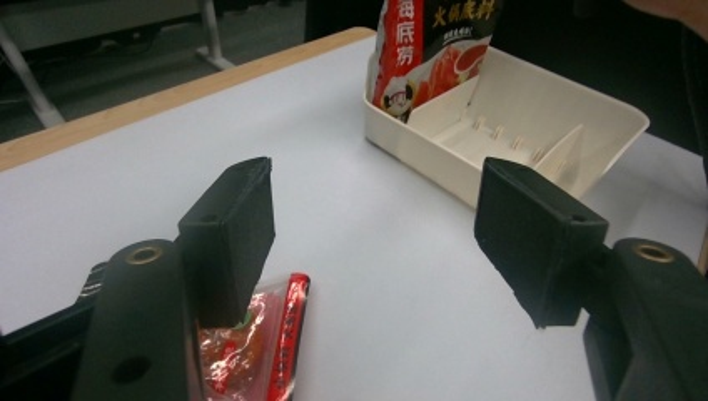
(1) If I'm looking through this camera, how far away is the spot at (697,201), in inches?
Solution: 15.3 in
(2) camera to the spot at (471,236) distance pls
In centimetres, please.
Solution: 32.3 cm
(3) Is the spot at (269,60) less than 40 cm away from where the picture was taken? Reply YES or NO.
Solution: NO
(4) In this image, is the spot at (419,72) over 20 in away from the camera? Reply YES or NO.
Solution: NO
